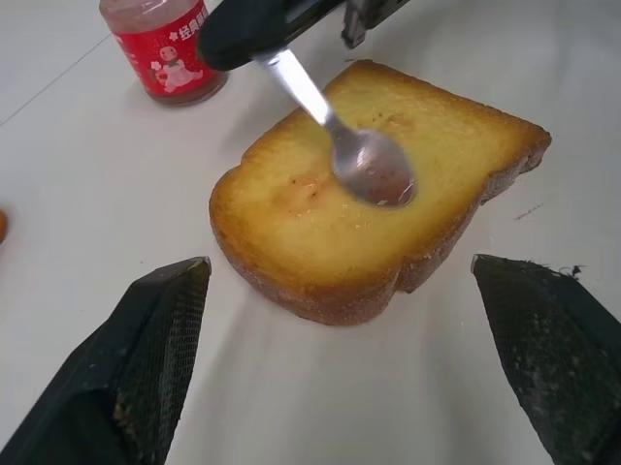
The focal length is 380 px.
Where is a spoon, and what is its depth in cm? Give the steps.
Pixel: (373, 170)
Endpoints: (259, 55), (407, 202)
Apparent span = √((407 − 259)² + (202 − 55)²) = 209 px
Real span ≈ 8.4 cm
Distance = focal length × real span ÷ apparent span = 380 × 8.4 ÷ 209 = 15.3 cm
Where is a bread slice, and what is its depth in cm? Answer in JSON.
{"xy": [354, 240], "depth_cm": 14.4}
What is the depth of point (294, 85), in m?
0.161
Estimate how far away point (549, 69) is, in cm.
21.2
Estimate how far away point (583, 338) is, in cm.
6.0
